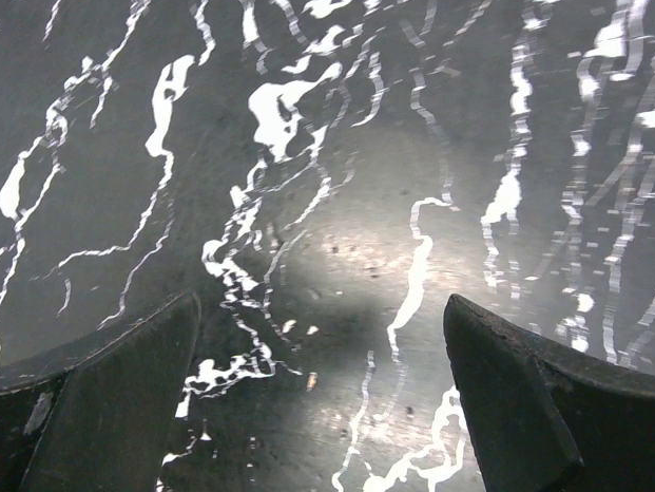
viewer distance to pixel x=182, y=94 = 21 centimeters.
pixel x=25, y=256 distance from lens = 19 centimeters.
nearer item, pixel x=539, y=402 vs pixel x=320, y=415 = Pixel x=539, y=402.
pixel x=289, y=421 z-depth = 20 centimeters.
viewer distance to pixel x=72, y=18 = 20 centimeters.
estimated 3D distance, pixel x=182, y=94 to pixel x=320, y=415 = 17 centimeters.
